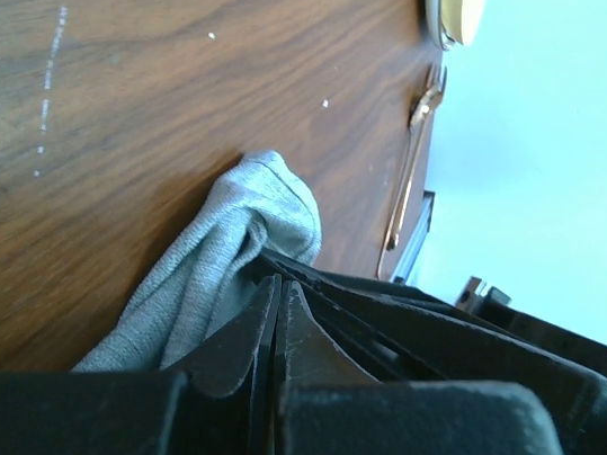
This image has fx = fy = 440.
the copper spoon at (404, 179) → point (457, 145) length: 8.6 inches.
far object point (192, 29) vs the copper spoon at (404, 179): The copper spoon at (404, 179).
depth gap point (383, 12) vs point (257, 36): 5.0 inches.
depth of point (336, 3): 8.6 inches.
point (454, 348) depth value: 5.0 inches.
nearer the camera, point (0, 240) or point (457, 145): Point (0, 240).
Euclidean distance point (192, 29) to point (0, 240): 3.1 inches.
